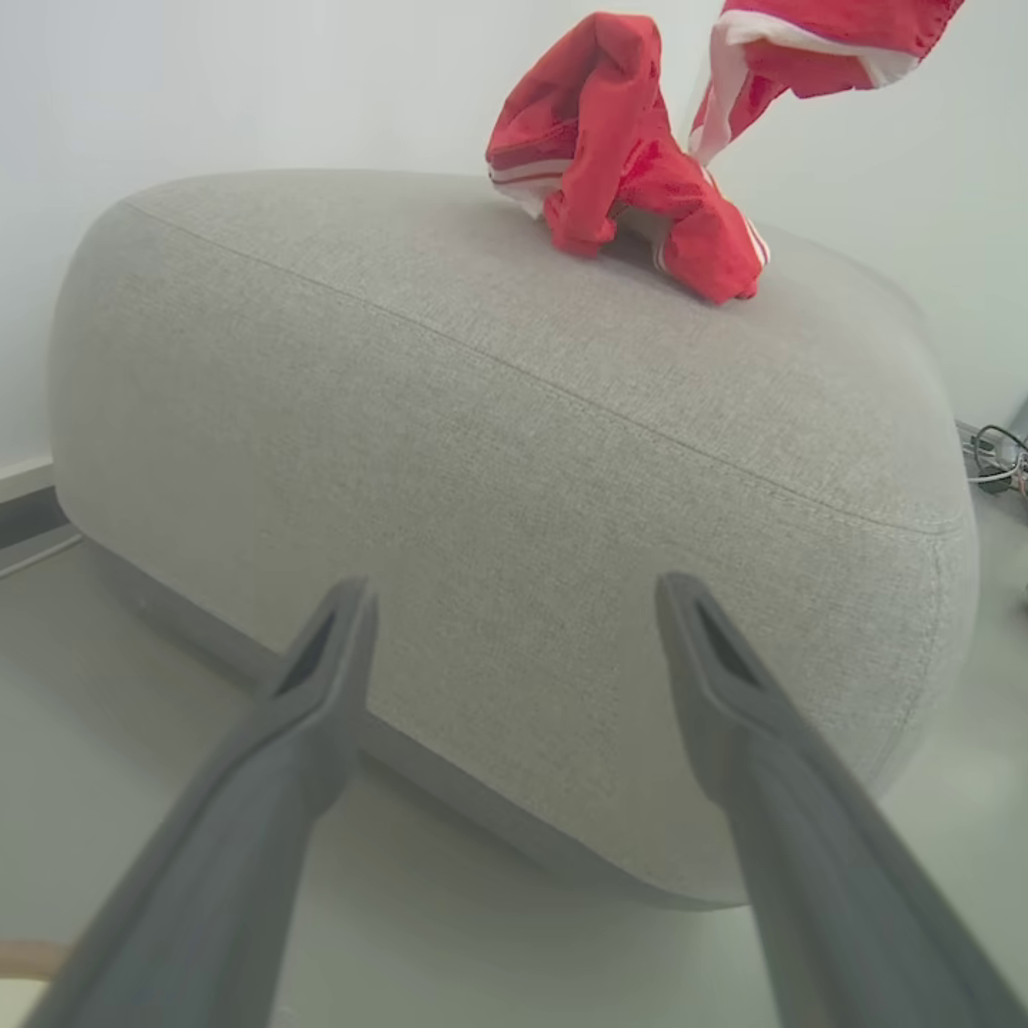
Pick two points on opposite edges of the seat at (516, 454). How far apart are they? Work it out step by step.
Real size ≈ 33.3 cm
Edges: (454, 808), (553, 250)
Size in the image = √((553 - 454)² + (808 - 250)²) = 567 px
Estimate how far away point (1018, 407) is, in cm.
145.1
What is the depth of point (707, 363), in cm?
33.7
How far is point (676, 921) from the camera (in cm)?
48.2
